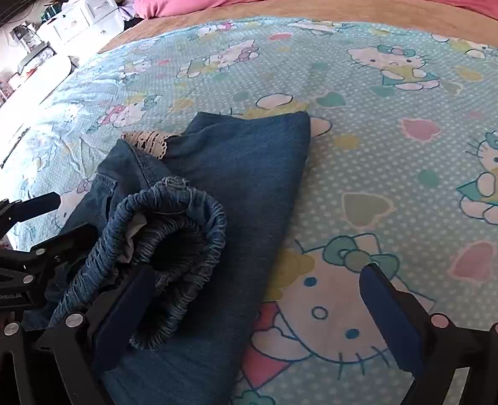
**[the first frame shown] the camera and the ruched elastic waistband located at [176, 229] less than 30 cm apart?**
Yes

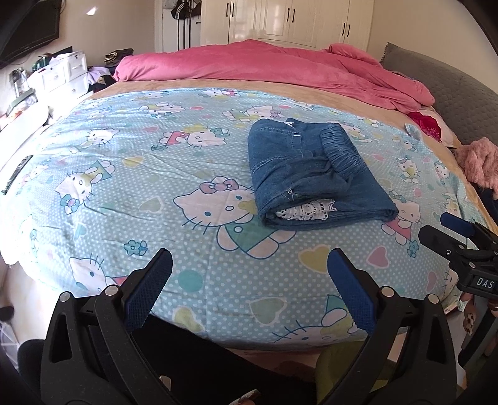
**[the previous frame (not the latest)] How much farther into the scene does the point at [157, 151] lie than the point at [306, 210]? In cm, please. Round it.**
4 cm

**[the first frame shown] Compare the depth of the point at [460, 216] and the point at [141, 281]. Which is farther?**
The point at [460, 216]

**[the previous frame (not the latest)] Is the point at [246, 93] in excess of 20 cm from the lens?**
Yes

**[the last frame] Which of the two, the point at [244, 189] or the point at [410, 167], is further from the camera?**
The point at [410, 167]

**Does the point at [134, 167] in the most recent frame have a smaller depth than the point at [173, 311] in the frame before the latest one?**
No

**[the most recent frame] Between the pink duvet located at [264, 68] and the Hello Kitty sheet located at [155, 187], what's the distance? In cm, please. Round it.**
69 cm

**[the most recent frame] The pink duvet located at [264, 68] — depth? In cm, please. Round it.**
65 cm

